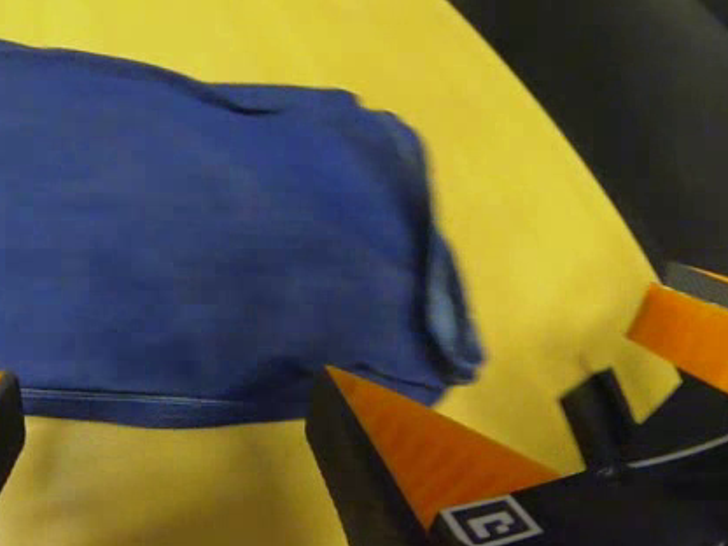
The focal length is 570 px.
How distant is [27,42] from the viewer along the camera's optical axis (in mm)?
289

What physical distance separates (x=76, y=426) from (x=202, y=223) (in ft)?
0.443

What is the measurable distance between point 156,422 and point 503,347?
0.242 m

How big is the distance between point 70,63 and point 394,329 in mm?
267

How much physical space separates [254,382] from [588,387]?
0.272 meters

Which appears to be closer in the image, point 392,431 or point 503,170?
point 392,431

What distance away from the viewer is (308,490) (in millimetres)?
257

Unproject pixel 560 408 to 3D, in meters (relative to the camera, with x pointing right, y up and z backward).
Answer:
(0.152, -0.117, -0.392)

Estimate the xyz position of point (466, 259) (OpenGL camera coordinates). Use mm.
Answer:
(75, 8, -406)

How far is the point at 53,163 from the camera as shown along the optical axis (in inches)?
9.96

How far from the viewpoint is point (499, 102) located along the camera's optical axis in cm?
55.0

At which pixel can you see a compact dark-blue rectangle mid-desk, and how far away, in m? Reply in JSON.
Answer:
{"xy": [81, 233], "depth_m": 0.246}

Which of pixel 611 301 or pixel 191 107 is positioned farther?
pixel 611 301

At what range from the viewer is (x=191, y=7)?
39.0 cm

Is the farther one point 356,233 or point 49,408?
point 356,233

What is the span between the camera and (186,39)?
0.368 metres

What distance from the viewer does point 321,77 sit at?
41.9 centimetres

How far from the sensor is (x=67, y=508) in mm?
195
